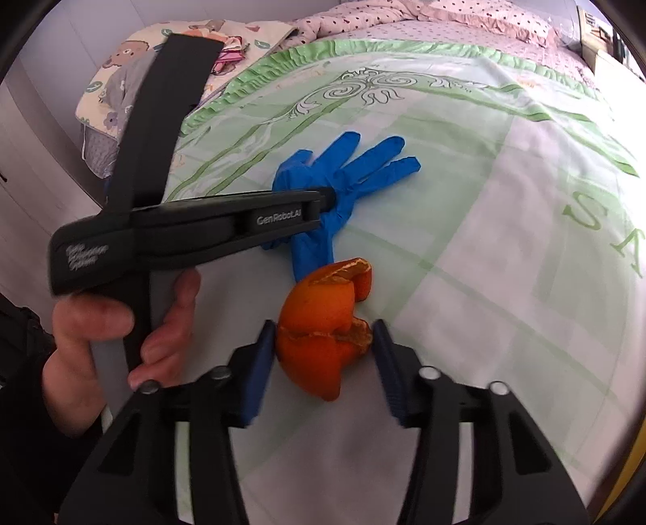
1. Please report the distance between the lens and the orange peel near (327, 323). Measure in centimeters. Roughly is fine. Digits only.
10
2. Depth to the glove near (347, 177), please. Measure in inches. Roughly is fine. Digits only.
7
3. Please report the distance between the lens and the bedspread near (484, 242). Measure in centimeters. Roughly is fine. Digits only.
13
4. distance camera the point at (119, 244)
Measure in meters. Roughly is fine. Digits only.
0.06
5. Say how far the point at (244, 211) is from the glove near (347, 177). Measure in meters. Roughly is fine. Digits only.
0.11
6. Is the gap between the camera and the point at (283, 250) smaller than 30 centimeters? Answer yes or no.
yes
